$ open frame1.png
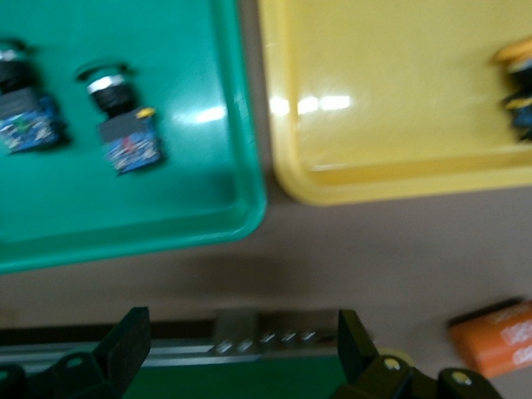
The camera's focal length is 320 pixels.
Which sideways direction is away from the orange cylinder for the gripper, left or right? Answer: Left
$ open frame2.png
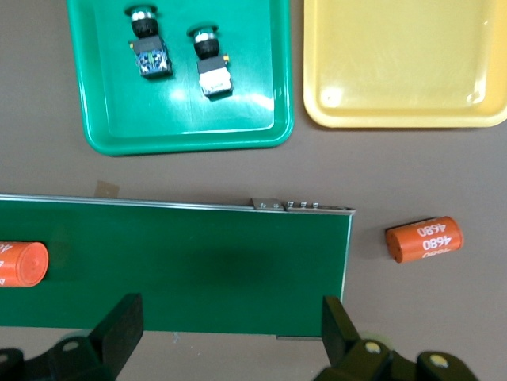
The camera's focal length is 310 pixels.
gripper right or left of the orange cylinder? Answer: Left
